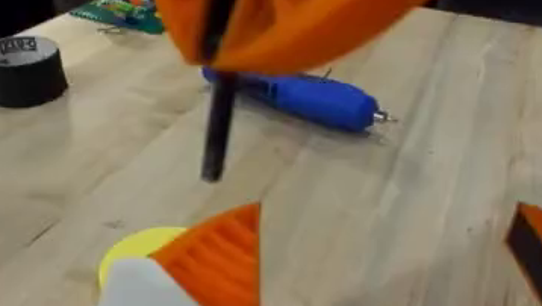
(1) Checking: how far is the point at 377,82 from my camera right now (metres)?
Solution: 0.685 m
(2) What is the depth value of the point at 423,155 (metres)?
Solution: 0.545 m
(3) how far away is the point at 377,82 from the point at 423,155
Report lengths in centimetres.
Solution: 16.6 cm
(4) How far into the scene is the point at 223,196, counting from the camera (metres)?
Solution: 0.473 m
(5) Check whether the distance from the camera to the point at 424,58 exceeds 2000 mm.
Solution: no
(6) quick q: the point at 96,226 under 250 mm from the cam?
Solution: no
